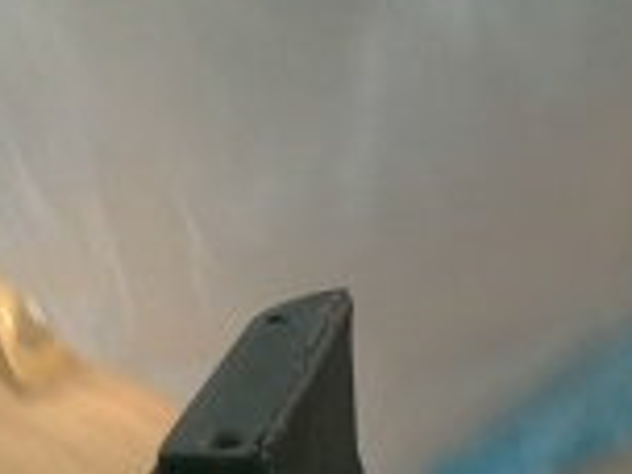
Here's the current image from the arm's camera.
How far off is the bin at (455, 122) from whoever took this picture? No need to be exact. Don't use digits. fifteen centimetres
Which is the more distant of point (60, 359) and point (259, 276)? point (60, 359)
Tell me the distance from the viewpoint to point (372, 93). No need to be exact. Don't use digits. fifteen centimetres
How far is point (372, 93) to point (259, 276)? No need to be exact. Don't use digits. four centimetres
